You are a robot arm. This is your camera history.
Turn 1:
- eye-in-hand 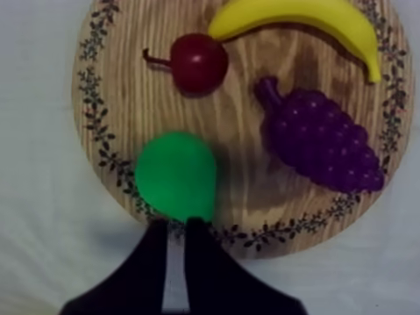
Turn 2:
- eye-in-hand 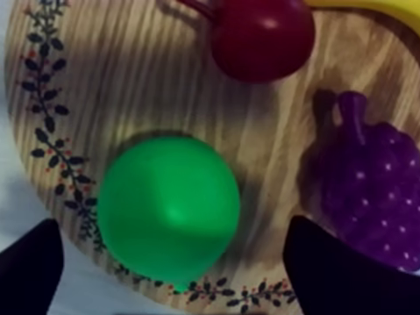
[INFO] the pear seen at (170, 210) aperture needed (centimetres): 6.5
